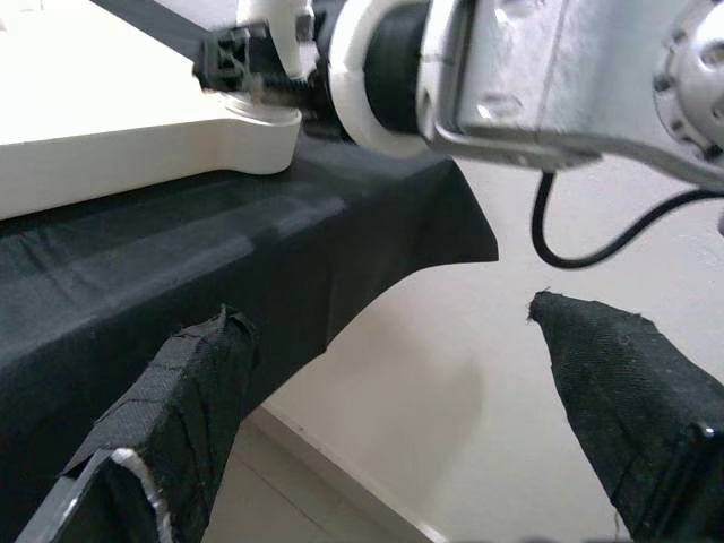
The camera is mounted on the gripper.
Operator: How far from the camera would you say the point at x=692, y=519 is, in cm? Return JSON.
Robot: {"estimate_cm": 6.4}
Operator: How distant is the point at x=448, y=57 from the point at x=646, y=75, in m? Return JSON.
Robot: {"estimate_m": 0.052}
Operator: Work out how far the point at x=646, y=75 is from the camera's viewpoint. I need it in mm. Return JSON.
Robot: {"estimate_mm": 109}
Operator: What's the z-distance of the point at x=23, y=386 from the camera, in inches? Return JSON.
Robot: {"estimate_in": 6.5}
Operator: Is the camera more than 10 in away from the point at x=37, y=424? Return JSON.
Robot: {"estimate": false}
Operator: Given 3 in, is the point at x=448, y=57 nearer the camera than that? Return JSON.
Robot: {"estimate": false}
